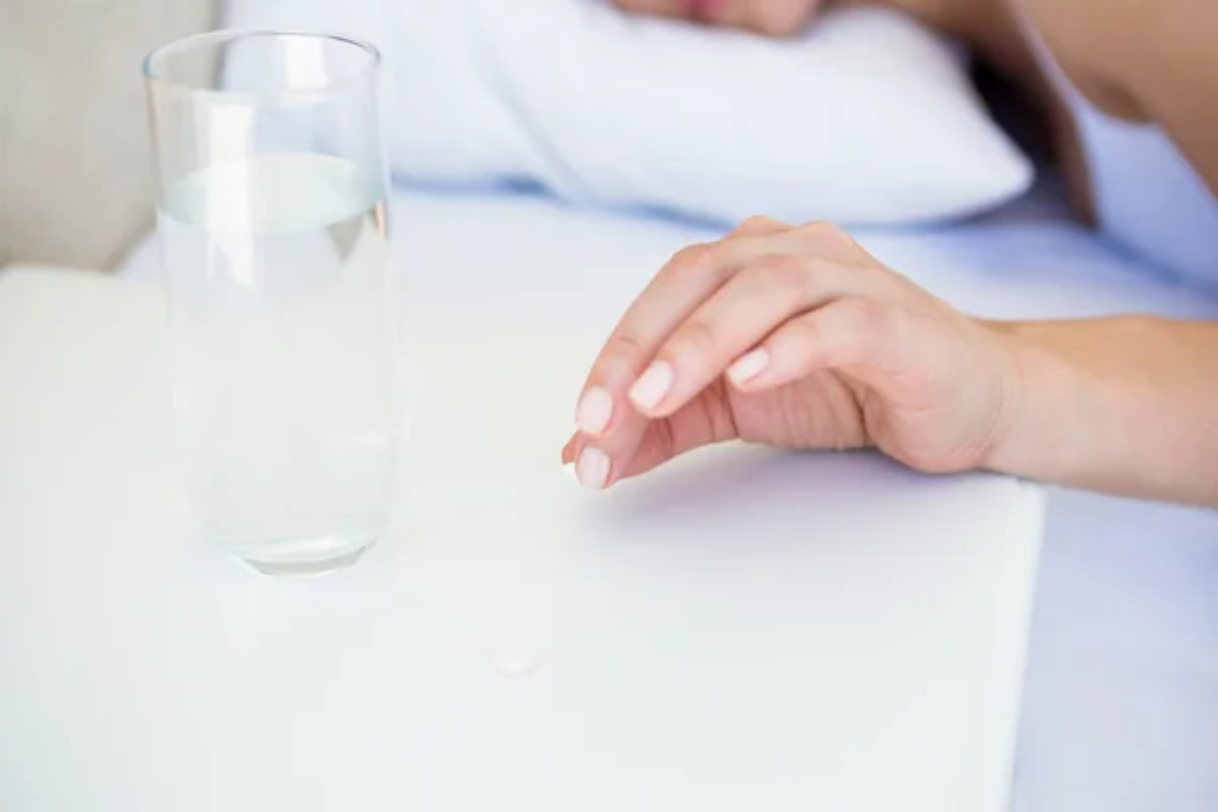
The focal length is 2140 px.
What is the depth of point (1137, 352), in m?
0.76
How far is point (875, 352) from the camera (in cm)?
63.1
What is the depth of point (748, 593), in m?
0.59
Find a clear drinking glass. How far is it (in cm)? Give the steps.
Position in the image: (279, 293)
Endpoints: (258, 33), (299, 573)
Size in the image = √((299 - 258)² + (573 - 33)²) = 542 px
True size ≈ 14.5 cm
Distance = focal length × true size / size in the image = 2140 × 14.5 / 542 = 57.3 cm
